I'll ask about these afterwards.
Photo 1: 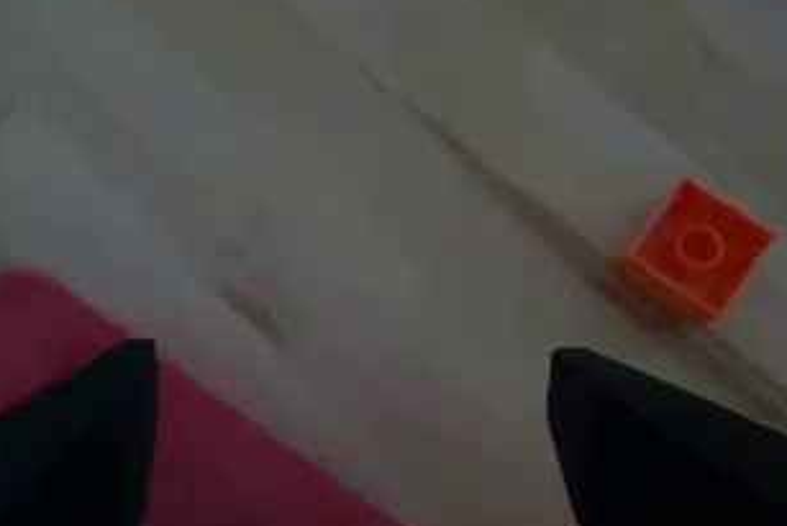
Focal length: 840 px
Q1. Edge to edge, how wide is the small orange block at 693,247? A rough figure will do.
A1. 32 mm

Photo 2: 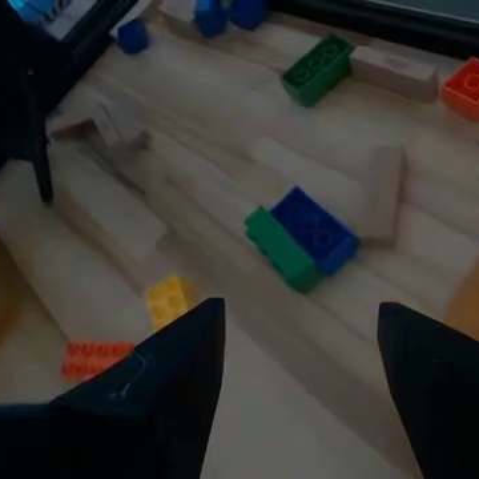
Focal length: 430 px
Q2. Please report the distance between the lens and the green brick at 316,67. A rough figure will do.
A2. 374 mm

